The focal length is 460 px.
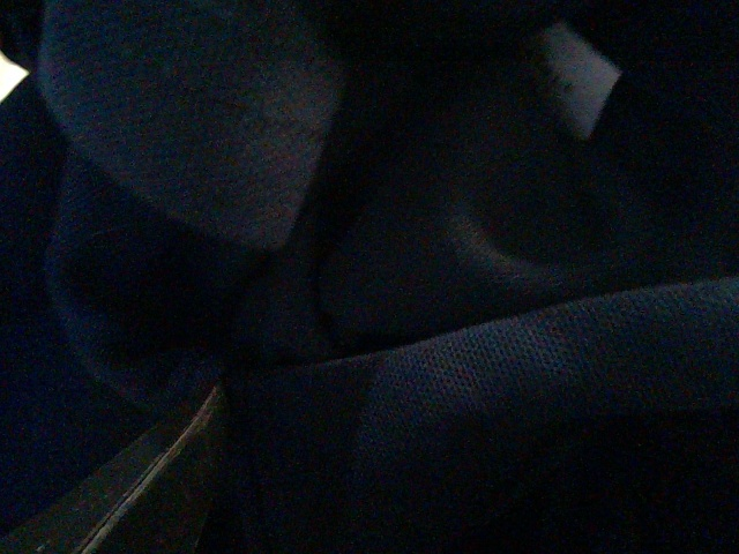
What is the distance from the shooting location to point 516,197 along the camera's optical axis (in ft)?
0.271

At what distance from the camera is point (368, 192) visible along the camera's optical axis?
88 millimetres

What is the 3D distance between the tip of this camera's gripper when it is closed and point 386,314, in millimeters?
22

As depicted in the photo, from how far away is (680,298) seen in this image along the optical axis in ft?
0.205

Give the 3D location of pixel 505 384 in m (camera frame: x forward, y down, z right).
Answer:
(0.068, 0.015, 0.020)

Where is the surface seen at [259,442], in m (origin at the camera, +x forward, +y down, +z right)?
(0.092, 0.032, -0.022)

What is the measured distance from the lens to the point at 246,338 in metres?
0.097

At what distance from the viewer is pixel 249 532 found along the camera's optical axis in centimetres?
9.6

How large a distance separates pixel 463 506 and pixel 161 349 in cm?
6.9

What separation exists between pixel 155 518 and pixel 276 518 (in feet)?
0.089

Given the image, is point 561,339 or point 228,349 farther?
point 228,349

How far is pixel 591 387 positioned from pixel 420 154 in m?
0.049

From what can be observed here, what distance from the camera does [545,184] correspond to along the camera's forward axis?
0.084 metres

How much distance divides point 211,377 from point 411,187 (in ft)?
0.187

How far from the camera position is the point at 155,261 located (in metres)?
0.085

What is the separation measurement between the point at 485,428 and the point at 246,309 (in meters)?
0.053

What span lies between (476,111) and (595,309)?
0.136 ft

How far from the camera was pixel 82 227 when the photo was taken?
78 millimetres

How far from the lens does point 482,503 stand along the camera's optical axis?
0.078 metres

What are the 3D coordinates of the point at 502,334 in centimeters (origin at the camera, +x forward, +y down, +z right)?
(6.9, 0.8, 2.0)

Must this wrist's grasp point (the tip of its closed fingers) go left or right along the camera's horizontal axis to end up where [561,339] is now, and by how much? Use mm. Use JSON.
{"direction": "right", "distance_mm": 20}

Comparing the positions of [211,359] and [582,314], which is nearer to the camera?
[582,314]

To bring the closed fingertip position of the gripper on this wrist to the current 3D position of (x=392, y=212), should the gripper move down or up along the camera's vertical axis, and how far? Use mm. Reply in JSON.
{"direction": "up", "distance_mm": 36}

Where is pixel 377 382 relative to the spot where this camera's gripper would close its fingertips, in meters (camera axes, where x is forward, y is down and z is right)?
(-0.024, -0.006, -0.007)

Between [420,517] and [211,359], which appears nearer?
[420,517]
